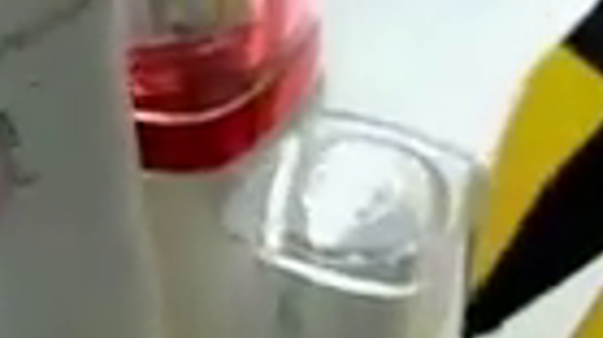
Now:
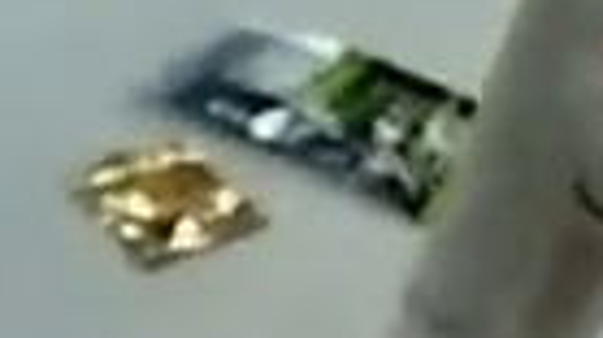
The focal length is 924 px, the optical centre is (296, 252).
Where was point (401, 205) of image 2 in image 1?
out of view
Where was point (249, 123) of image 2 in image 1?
out of view
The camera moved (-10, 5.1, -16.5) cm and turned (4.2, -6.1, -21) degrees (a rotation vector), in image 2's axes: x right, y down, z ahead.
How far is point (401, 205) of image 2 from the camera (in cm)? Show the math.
Match in image 1: out of view, so can't triangulate
Estimated depth ≈ 40.7 cm
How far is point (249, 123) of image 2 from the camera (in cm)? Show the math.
Match in image 1: out of view, so can't triangulate
Estimated depth ≈ 42.7 cm
